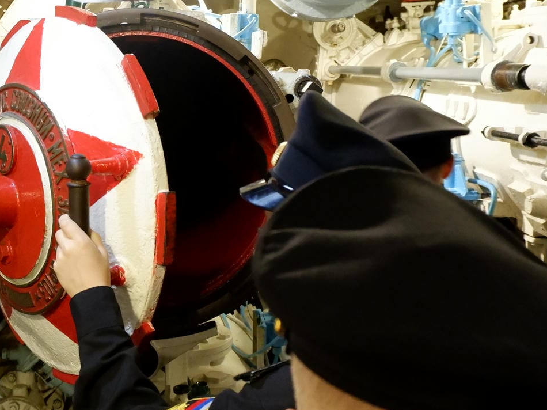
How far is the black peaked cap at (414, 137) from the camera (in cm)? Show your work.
Opposite edges: (371, 102), (448, 160)
Real size: about 21.3 cm
Size in pixels = sqrt((448 - 371)^2 + (160 - 102)^2) = 96 px
Focal length: about 760 px
Distance from the camera = focal length * real size / size in pixels = 760 * 21.3 / 96 = 168.6 cm
